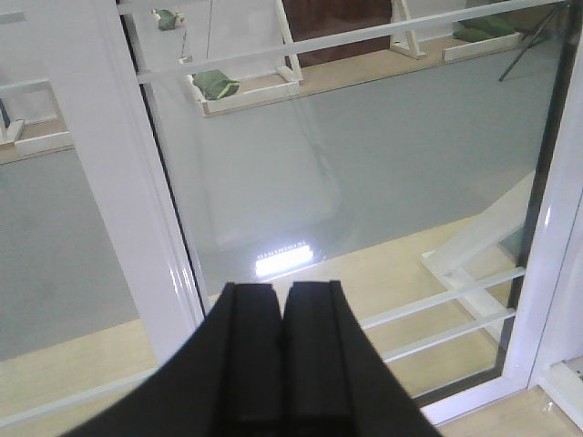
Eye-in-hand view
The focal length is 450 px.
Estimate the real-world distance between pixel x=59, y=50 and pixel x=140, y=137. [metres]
0.109 metres.
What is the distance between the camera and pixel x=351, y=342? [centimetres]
8.9 centimetres.
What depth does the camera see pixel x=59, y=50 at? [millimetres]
421 millimetres.
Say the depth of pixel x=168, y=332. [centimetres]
62.2 centimetres.
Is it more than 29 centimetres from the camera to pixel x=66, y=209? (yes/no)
Yes.
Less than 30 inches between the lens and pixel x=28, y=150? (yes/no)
Yes.
